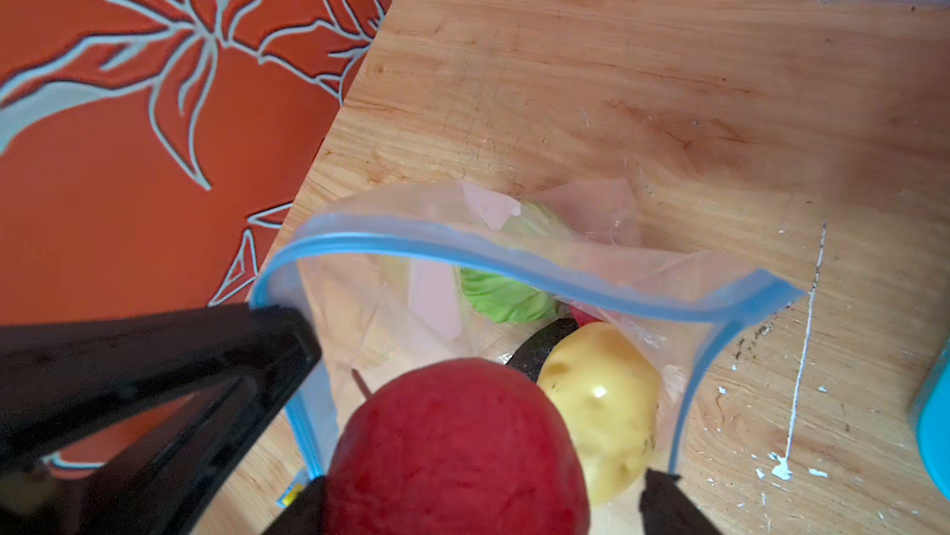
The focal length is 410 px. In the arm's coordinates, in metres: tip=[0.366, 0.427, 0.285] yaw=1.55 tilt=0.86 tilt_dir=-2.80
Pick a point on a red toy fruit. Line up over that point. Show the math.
Red toy fruit: pixel (457, 495)
Going straight down, the gripper lands at: (484, 493)
Error right in the picture ≈ 0.003 m
Error up in the picture ≈ 0.003 m
Picture right, in the arm's axes = (cos(yaw), sin(yaw)) = (cos(1.55), sin(1.55)) = (0.021, 1.000)
Picture up, in the arm's axes = (-sin(yaw), cos(yaw)) = (-1.000, 0.021)
Move = error right × picture right + error up × picture up = 0.003 × (0.021, 1.000) + 0.003 × (-1.000, 0.021) = (-0.003, 0.003) m
New position = tip + move = (0.366, 0.427) + (-0.003, 0.003) = (0.363, 0.430) m
Length of the move = √((-0.003)² + 0.003²) = 0.004 m
Already lined up (within 0.02 m)? 0.004 < 0.02, so yes
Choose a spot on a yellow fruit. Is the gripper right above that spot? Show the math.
Yellow fruit: pixel (601, 414)
Going straight down, the gripper lands at: (484, 493)
Error right in the picture ≈ 0.012 m
Error up in the picture ≈ 0.014 m
Picture right, in the arm's axes = (cos(yaw), sin(yaw)) = (cos(1.55), sin(1.55)) = (0.021, 1.000)
Picture up, in the arm's axes = (-sin(yaw), cos(yaw)) = (-1.000, 0.021)
Move = error right × picture right + error up × picture up = 0.012 × (0.021, 1.000) + 0.014 × (-1.000, 0.021) = (-0.014, 0.012) m
New position = tip + move = (0.366, 0.427) + (-0.014, 0.012) = (0.352, 0.439) m
Length of the move = √((-0.014)² + 0.012²) = 0.018 m
Lined up (within 0.02 m)? 0.018 < 0.02, so yes
